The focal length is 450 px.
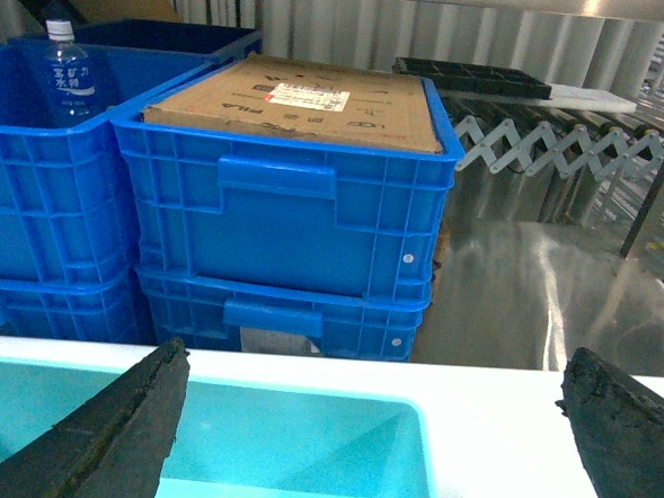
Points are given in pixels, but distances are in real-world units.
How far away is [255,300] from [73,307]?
180 mm

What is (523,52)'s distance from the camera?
1.832 metres

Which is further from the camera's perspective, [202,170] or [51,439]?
[202,170]

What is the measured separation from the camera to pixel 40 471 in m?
0.063

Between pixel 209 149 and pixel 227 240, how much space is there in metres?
0.094

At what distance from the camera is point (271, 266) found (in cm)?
46.1

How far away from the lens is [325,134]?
428 mm

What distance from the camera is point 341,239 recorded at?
43.6 centimetres

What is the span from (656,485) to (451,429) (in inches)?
13.42

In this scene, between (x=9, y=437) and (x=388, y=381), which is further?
(x=388, y=381)

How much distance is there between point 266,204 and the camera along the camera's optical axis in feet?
1.387

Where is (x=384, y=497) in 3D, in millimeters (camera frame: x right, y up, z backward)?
(38, -178, -318)

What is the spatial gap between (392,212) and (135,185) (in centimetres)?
24.4

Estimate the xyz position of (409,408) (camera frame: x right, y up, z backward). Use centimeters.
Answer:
(4.8, -9.9, -27.8)

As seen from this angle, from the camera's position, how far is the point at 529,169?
1.290 meters

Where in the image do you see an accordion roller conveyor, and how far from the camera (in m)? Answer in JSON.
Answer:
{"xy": [542, 149], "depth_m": 1.298}

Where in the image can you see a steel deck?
(531,290)

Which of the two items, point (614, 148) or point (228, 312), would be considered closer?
point (228, 312)

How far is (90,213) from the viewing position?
415 mm
